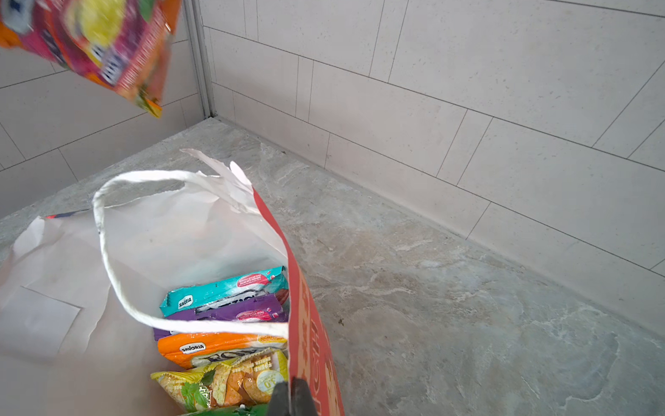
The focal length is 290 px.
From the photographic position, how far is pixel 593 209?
478mm

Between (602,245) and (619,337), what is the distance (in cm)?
12.6

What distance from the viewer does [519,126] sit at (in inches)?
18.73

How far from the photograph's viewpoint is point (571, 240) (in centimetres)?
51.0

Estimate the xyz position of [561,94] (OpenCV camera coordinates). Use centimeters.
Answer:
(29.1, -13.5, 43.7)

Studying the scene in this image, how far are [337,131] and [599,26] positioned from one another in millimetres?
385

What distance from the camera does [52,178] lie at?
1.816 ft

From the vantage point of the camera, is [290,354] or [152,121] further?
[152,121]

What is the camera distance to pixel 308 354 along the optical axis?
10.3 centimetres

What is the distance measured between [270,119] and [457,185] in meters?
0.455

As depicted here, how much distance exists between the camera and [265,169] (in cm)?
64.6

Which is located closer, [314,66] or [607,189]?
[607,189]

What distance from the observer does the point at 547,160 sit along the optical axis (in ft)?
1.568

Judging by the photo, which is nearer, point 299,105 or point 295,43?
point 295,43

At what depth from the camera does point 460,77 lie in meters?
0.484

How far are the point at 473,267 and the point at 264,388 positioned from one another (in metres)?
0.421

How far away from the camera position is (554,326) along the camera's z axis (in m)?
0.470

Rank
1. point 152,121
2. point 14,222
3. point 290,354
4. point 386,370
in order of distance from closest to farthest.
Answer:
point 290,354 → point 386,370 → point 14,222 → point 152,121

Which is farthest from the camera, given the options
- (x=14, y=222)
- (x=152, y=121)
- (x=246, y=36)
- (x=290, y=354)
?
(x=152, y=121)

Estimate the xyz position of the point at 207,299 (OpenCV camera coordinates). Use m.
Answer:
(-0.122, 0.083, 0.256)

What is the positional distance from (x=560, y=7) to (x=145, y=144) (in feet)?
2.694

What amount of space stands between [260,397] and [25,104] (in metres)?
0.679

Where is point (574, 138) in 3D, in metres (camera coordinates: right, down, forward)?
(0.320, -0.084, 0.451)
